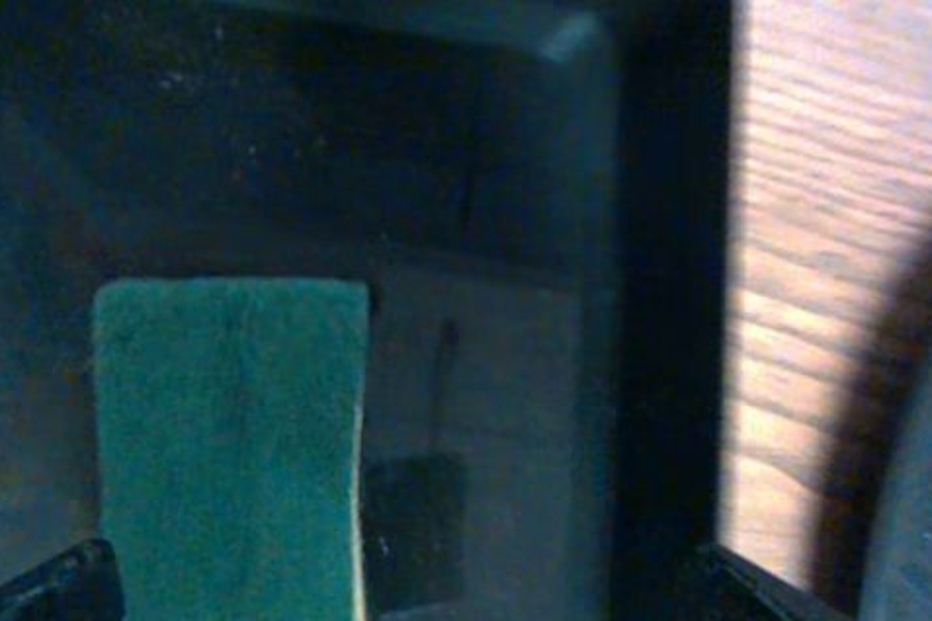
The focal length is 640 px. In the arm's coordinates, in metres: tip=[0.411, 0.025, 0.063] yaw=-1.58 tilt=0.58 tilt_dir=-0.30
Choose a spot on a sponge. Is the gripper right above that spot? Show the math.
Sponge: at (231, 487)
Where the gripper would land: (361, 529)
Error right in the picture ≈ -0.027 m
Error up in the picture ≈ 0.010 m
Picture right, in the arm's axes = (cos(yaw), sin(yaw)) = (cos(-1.58), sin(-1.58)) = (-0.009, -1.000)
Picture up, in the arm's axes = (-sin(yaw), cos(yaw)) = (1.000, -0.009)
Move = error right × picture right + error up × picture up = -0.027 × (-0.009, -1.000) + 0.010 × (1.000, -0.009) = (0.010, 0.027) m
New position = tip + move = (0.411, 0.025) + (0.010, 0.027) = (0.421, 0.052) m
Distance to move = √(0.010² + 0.027²) = 0.029 m
Lined up (within 0.02 m)? 0.029 ≥ 0.02, so no
